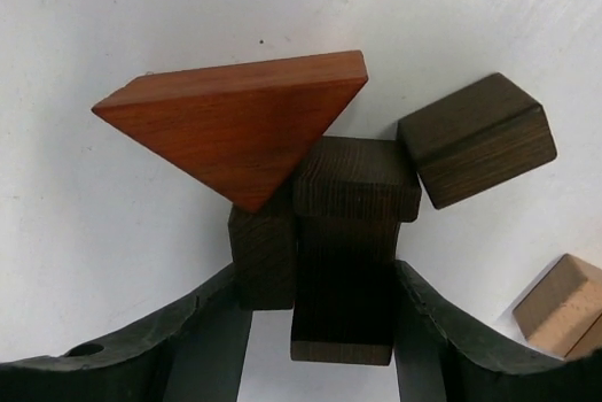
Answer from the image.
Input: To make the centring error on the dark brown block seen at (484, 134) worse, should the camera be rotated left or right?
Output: left
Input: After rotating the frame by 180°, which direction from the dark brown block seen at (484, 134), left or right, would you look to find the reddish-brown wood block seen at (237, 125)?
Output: right
